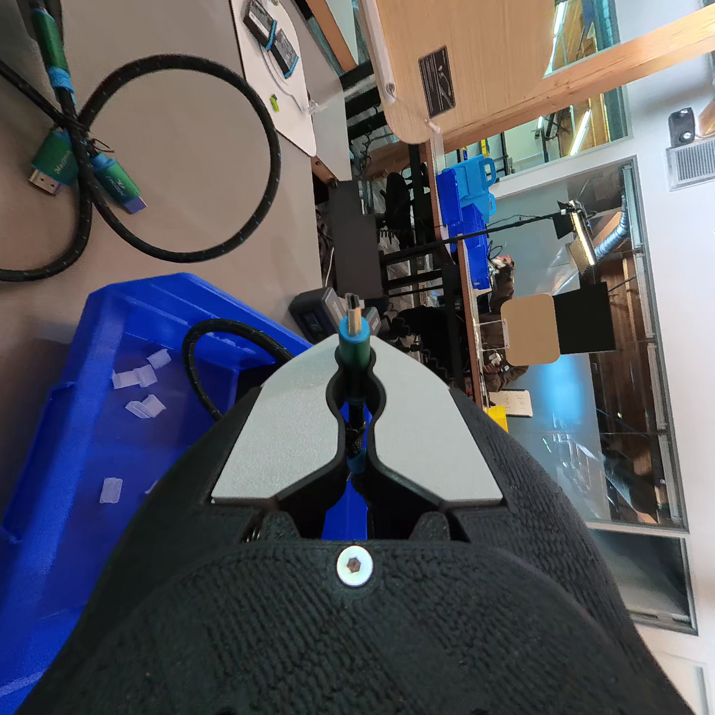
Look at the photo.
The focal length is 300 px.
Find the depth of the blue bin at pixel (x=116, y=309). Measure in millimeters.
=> The image puts the blue bin at pixel (x=116, y=309) at a depth of 188 millimeters.
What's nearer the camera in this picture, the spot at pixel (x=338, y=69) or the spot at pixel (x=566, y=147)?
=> In the depth comparison of the spot at pixel (x=338, y=69) and the spot at pixel (x=566, y=147), the closer one is the spot at pixel (x=338, y=69).
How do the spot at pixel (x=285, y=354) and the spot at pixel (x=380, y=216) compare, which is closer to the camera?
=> Of the spot at pixel (x=285, y=354) and the spot at pixel (x=380, y=216), the lower depth value goes to the spot at pixel (x=285, y=354).
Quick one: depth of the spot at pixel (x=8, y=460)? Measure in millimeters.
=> The camera depth at the spot at pixel (x=8, y=460) is 175 millimeters.
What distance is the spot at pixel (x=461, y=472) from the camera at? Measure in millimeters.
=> Relative to the camera, the spot at pixel (x=461, y=472) sits at a depth of 70 millimeters.
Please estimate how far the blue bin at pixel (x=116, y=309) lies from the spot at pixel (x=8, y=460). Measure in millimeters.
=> The actual distance between the blue bin at pixel (x=116, y=309) and the spot at pixel (x=8, y=460) is close to 105 millimeters.
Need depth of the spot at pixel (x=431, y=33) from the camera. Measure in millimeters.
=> Along the camera's viewing axis, the spot at pixel (x=431, y=33) is 400 millimeters out.
